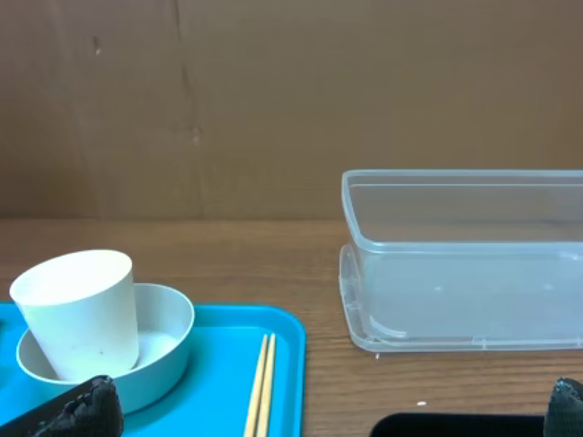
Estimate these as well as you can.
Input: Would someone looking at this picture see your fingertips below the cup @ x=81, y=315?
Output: Yes
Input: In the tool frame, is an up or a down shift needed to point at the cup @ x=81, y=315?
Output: Down
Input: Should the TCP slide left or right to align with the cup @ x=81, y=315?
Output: Left
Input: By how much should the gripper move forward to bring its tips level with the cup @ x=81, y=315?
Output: 17.1 cm
